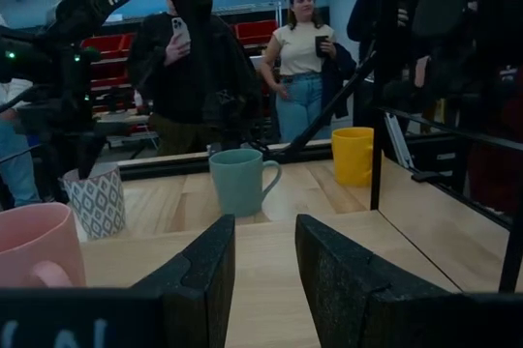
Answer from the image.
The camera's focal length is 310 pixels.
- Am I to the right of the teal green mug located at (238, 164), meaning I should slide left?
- yes
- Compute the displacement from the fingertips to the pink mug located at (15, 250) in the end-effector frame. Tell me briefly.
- Head 0.168m left, 0.066m down and 0.087m forward.
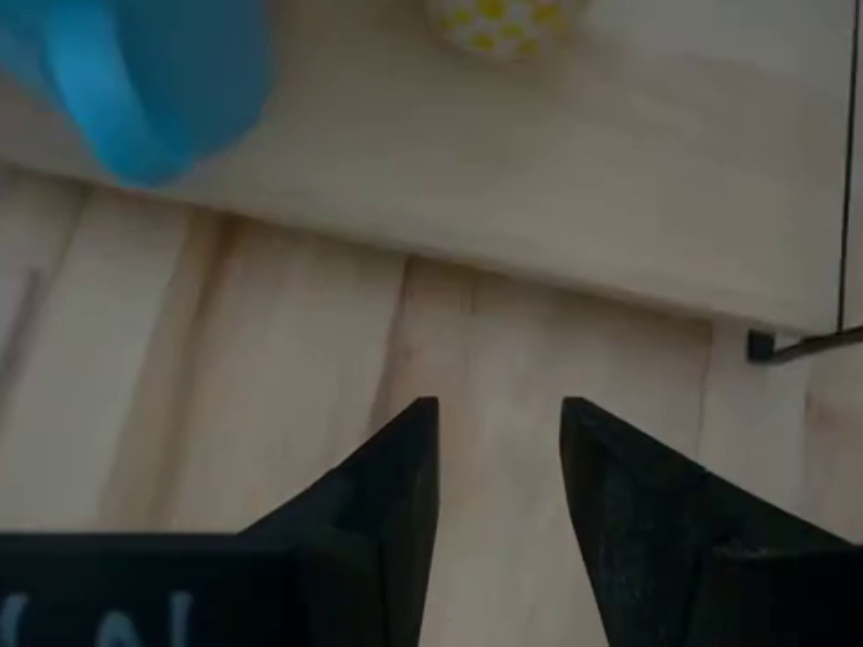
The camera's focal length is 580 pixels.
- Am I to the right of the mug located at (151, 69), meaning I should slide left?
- yes
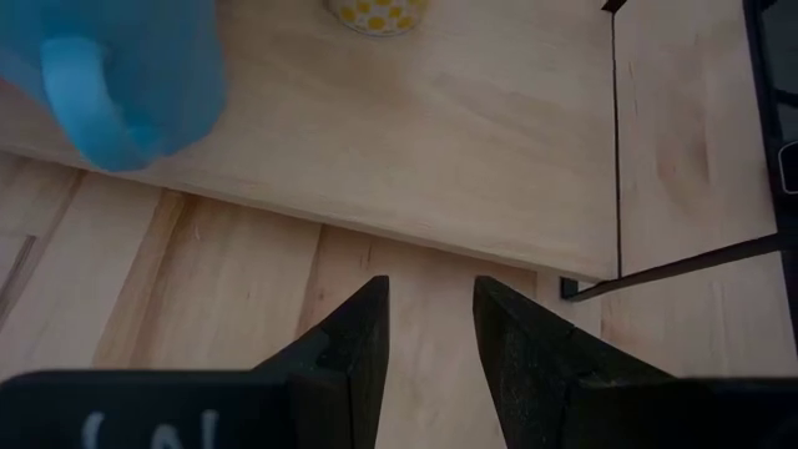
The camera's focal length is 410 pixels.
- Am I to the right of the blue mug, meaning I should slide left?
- yes
